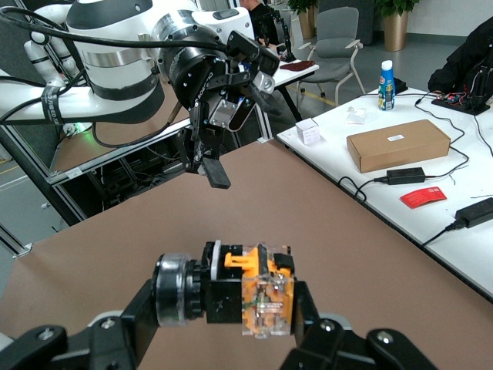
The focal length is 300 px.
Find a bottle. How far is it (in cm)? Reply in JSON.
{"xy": [386, 85], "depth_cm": 127.6}
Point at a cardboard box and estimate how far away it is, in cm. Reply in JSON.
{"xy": [398, 144], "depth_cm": 100.5}
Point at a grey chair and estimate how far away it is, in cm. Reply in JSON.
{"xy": [339, 42], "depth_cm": 283.9}
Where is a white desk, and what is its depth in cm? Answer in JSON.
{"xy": [431, 178], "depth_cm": 93.3}
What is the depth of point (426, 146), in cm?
97.9
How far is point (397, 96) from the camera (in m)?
1.404
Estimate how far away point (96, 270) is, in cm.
100.2
